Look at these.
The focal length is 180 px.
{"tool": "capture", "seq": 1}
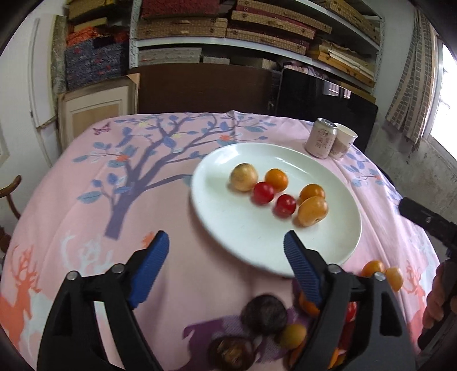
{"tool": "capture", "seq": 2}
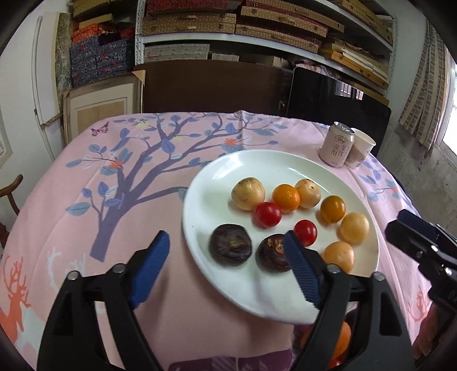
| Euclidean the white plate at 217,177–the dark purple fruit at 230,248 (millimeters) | 108 |
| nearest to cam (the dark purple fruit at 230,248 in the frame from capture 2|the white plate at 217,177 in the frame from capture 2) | dark purple fruit |
